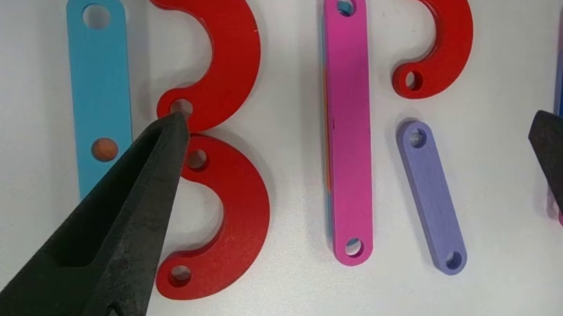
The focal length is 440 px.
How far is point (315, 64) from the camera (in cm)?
20.8
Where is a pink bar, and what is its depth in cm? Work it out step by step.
Location: (346, 29)
Endpoints: (326, 126), (369, 124)
Apparent span = sqrt((369 - 326)**2 + (126 - 124)**2) = 43 px
Actual span ~ 2.1 cm
Depth = focal length * actual span / apparent span = 440 * 2.1 / 43 = 21.5 cm
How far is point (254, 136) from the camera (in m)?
0.20
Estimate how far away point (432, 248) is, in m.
0.24
